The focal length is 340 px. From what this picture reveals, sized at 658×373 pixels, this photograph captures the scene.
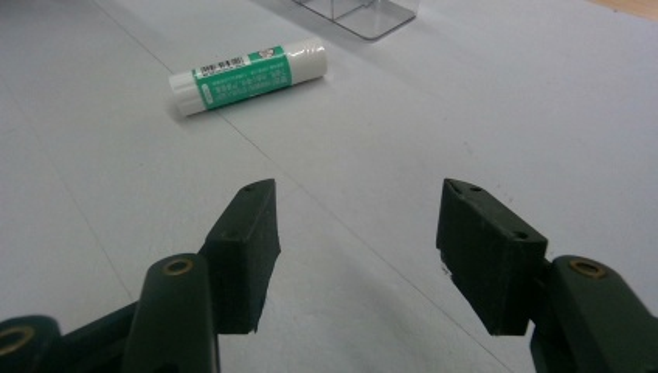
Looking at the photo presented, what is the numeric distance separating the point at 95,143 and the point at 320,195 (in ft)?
0.47

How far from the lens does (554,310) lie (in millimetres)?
63

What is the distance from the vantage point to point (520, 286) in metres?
0.07

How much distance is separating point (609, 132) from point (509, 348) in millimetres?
149

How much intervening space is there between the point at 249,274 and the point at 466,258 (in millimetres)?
54

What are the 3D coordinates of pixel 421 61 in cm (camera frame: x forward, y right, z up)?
(24.0, 6.7, 9.0)

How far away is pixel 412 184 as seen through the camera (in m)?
0.18

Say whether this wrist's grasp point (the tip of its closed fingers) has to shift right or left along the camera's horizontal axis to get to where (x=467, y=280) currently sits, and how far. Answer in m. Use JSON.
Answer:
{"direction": "right", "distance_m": 0.026}

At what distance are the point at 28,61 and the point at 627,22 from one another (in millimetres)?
464

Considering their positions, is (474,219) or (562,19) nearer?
(474,219)

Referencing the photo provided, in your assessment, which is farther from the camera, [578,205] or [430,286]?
[578,205]

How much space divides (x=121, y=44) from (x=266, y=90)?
14.4cm

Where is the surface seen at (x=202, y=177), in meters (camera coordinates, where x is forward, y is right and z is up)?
(0.185, -0.069, 0.005)

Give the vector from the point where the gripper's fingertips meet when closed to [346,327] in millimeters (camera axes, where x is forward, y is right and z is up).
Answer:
(26, -1, -49)

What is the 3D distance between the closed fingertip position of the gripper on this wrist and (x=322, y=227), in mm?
55

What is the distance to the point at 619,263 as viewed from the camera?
0.496 ft

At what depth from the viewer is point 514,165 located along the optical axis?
184 millimetres

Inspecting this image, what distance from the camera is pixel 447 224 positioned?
0.09 meters

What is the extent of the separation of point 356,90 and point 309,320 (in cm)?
14.8

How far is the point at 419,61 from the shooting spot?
240mm

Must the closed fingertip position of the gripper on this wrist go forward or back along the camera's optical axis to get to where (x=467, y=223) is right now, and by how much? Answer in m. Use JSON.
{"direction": "back", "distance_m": 0.028}

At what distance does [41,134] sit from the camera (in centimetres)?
20.9

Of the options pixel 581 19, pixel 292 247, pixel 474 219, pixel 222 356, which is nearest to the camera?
pixel 474 219

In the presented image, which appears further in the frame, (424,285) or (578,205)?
(578,205)

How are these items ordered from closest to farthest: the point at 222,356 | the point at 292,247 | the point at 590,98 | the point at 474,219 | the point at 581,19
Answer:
the point at 474,219 < the point at 222,356 < the point at 292,247 < the point at 590,98 < the point at 581,19

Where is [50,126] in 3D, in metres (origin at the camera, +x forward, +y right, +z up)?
(0.213, -0.177, 0.039)

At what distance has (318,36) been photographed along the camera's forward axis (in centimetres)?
26.3
